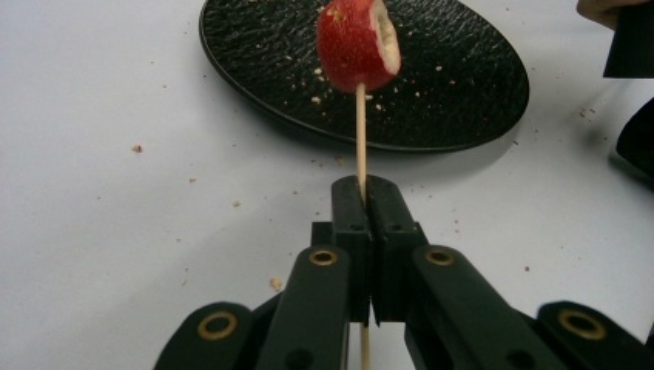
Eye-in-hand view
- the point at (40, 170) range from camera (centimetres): 14.2
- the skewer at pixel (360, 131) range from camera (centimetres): 10.3
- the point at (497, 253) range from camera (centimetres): 15.3
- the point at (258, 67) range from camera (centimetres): 18.5
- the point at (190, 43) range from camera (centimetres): 21.4
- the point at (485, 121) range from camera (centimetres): 18.2
